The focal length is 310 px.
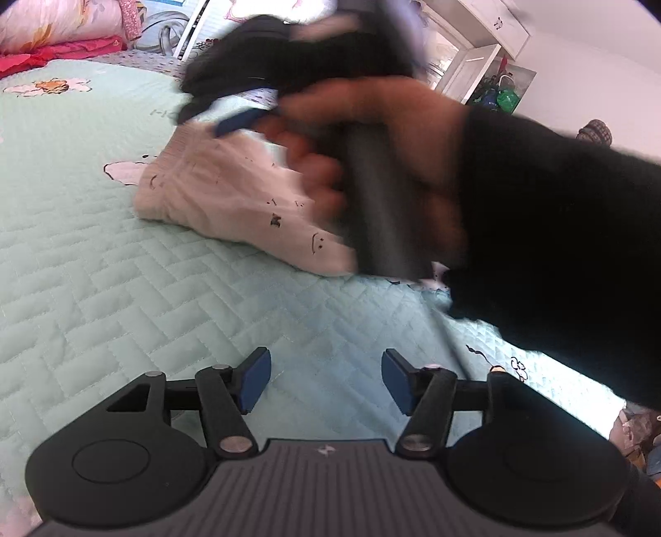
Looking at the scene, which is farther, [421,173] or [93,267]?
[93,267]

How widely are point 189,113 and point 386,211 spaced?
147 mm

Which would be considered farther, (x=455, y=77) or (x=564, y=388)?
(x=455, y=77)

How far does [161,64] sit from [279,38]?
1.152m

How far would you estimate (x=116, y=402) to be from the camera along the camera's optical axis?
0.069 m

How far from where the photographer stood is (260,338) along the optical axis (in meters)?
0.175

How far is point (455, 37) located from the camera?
2255 mm

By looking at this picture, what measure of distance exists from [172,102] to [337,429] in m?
0.591

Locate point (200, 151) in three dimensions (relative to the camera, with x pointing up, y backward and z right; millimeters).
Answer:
(92, -193, -89)

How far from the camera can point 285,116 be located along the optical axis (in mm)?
134

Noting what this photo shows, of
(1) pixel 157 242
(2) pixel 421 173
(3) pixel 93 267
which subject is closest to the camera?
(2) pixel 421 173

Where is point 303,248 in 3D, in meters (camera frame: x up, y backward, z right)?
(0.025, -0.238, -0.018)

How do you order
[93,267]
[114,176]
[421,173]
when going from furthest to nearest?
[114,176], [93,267], [421,173]

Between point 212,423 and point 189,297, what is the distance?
0.120 m

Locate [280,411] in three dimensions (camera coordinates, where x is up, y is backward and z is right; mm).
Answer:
(-67, -144, -23)

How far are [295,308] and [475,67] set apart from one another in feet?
10.253

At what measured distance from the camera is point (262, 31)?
0.347ft

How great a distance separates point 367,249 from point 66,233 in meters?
0.192

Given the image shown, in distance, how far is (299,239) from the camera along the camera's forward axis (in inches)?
9.31

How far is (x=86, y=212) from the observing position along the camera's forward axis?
0.560ft

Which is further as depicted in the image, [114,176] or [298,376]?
[114,176]

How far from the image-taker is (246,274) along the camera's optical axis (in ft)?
0.695

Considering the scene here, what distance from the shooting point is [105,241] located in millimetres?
164
